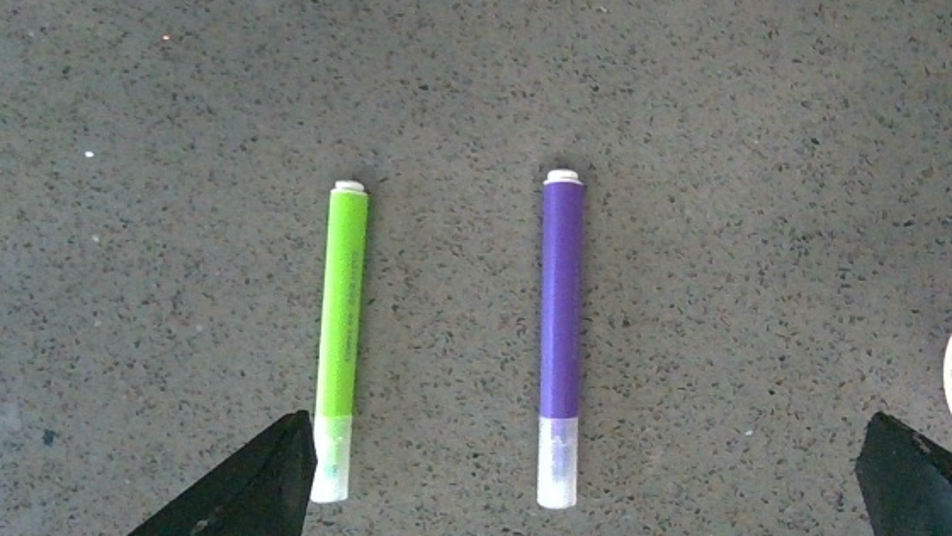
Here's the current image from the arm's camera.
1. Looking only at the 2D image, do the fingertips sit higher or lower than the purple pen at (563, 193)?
Lower.
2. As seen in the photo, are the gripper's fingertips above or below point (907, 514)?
Above.
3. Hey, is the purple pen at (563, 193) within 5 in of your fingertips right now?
No.
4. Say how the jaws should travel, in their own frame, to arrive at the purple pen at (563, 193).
0.4 in right; 1.1 in down; 6.9 in forward.
